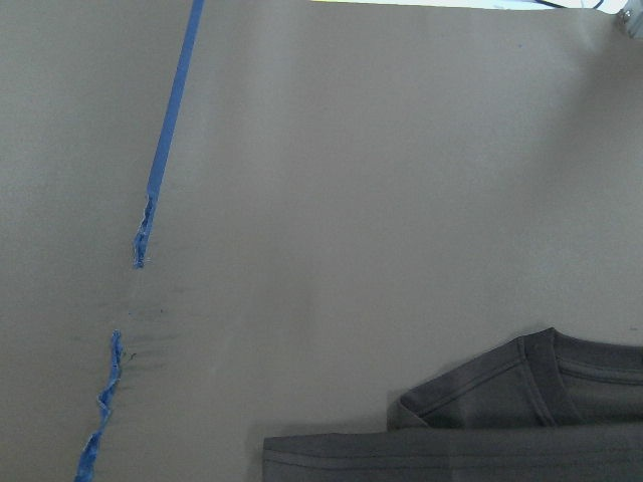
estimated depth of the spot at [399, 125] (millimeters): 361
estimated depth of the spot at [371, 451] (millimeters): 273
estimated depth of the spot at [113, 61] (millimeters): 389
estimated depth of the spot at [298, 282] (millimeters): 314
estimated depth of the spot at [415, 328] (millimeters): 302
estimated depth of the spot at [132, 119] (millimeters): 366
